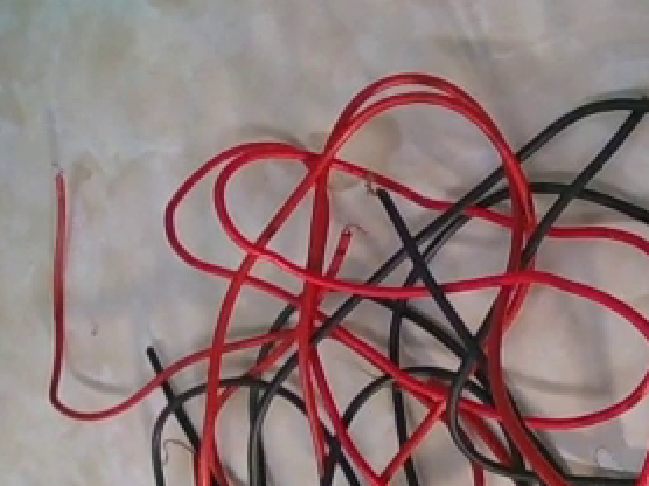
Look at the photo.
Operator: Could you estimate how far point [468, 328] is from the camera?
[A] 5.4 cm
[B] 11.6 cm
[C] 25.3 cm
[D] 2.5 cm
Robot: C
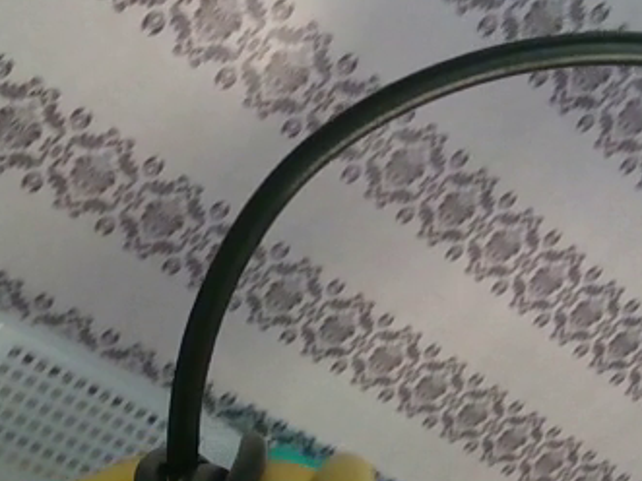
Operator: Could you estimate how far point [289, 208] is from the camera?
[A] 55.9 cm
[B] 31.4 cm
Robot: A
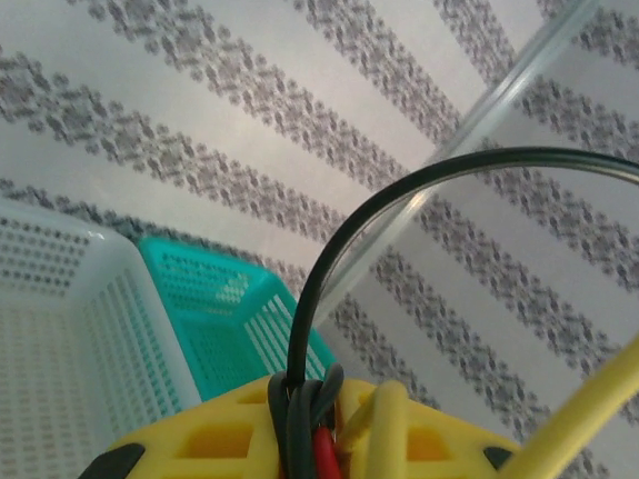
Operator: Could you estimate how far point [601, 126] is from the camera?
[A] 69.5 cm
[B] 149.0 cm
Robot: A
